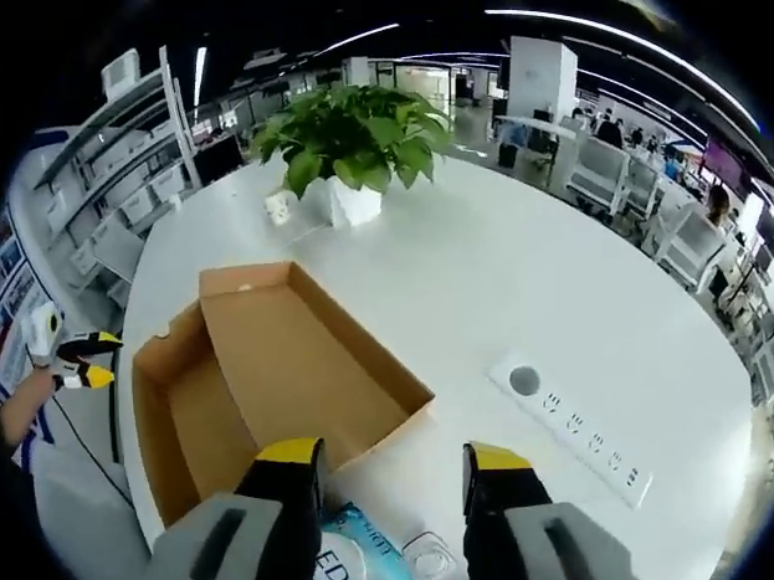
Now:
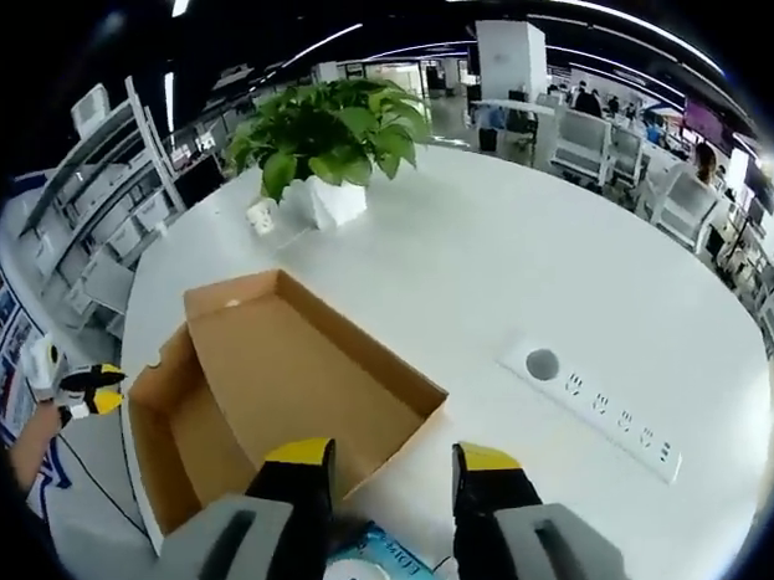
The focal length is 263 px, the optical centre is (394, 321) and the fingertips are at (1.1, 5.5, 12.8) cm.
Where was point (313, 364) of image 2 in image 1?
[316, 354]
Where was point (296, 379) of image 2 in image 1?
[299, 365]
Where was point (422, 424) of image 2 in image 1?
[406, 420]
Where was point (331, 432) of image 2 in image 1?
[324, 421]
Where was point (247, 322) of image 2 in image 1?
[257, 307]
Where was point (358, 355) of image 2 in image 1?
[357, 351]
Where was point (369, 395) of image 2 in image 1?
[363, 389]
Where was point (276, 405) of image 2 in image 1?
[279, 386]
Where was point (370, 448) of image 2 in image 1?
[358, 433]
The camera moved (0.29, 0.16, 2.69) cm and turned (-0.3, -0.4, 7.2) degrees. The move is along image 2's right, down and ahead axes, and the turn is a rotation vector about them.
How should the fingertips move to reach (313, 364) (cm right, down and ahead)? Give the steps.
Match in image 1: (316, 354)
Lens distortion: small
Without the rotation = (316, 354) rotated by (0.3, 0.4, -7.2) degrees = (323, 362)
Shift in x = 323 - 313 = 10 px
Pixels from centre = 323 - 394 = -71 px
Depth = (focal length * move right - pixels from centre * move ahead) / shift = (263 * 0.29 - (-71) * 2.69) / 10 = (76.27 - (-190.99)) / 10 = 267.26 / 10 = 26.7 cm
Right of the camera ≈ -8.5 cm
Down from the camera ≈ 4.6 cm
From the fingertips = (right, down, depth) - fingertips = (-8.5, 4.6, 26.7) - (1.1, 5.5, 12.8) = (-9.6, -0.9, 13.9) cm
Would closing now pinch that exact spot? no
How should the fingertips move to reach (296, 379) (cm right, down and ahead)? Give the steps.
Match in image 1: (299, 365)
Lens distortion: too large to triangulate
Depth by eye ≈ 24.7 cm
Right of the camera ≈ -9.8 cm
Down from the camera ≈ 5.8 cm
From the fingertips = (right, down, depth) - fingertips = (-9.8, 5.8, 24.7) - (1.1, 5.5, 12.8) = (-10.9, 0.3, 11.9) cm
Would closing now pinch that exact spot? no
